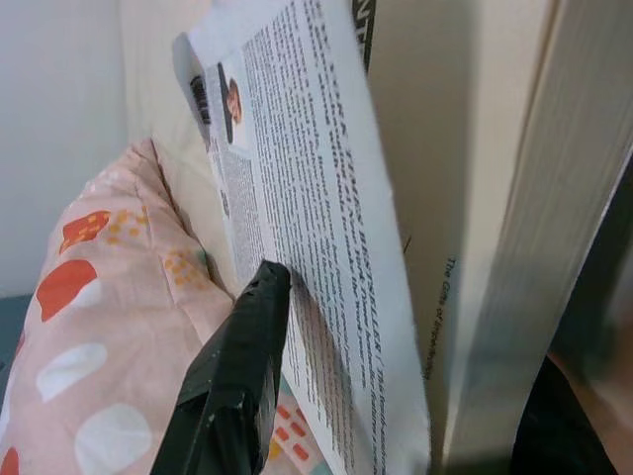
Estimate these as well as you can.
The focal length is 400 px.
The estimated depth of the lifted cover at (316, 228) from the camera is 9.2 cm.
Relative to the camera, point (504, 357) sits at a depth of 6.2 cm.
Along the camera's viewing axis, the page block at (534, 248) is 5.7 cm out.
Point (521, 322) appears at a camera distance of 6.2 cm.
